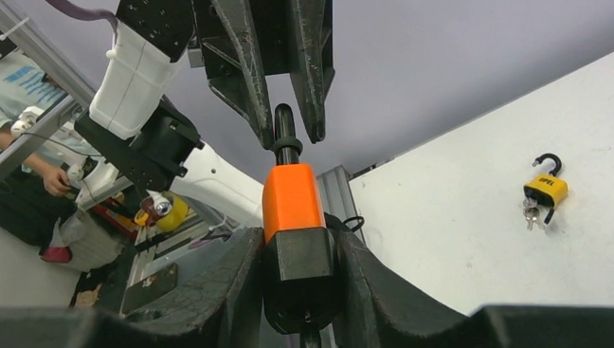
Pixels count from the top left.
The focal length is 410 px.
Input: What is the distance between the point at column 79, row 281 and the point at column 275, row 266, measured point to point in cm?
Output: Roughly 304.2cm.
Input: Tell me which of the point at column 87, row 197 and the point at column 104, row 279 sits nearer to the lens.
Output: Closer: the point at column 87, row 197
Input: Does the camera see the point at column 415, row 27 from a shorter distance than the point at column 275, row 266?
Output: nope
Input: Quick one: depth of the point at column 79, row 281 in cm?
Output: About 267.9cm.
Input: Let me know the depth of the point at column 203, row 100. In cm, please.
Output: 75.9cm, roughly.
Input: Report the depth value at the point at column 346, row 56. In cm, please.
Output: It's 73.0cm away.
